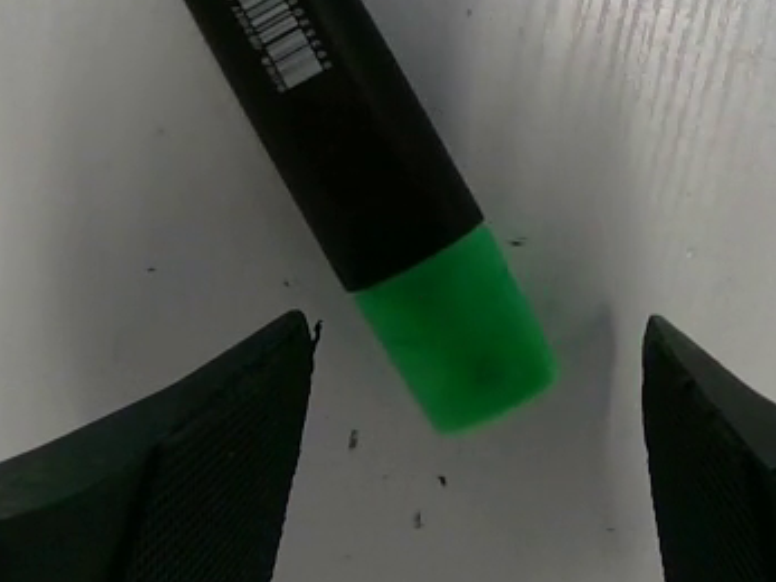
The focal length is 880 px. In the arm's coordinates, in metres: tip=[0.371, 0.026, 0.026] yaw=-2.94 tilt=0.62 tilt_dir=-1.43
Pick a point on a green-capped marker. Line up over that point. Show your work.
Green-capped marker: pixel (352, 139)
Spot straight below the gripper: (471, 331)
Offset right in the picture: about -0.020 m
Offset up in the picture: about 0.033 m
Picture right, in the arm's axes = (cos(yaw), sin(yaw)) = (cos(-2.94), sin(-2.94)) = (-0.980, -0.200)
Picture up, in the arm's axes = (-sin(yaw), cos(yaw)) = (0.200, -0.980)
Move = offset right * picture right + offset up * picture up = -0.020 * (-0.980, -0.200) + 0.033 * (0.200, -0.980) = (0.026, -0.028) m
New position = tip + move = (0.371, 0.026) + (0.026, -0.028) = (0.397, -0.002) m
Length of the move = sqrt(0.026^2 + (-0.028)^2) = 0.038 m
Lined up before the move (within 0.02 m)? 0.038 >= 0.02, so no
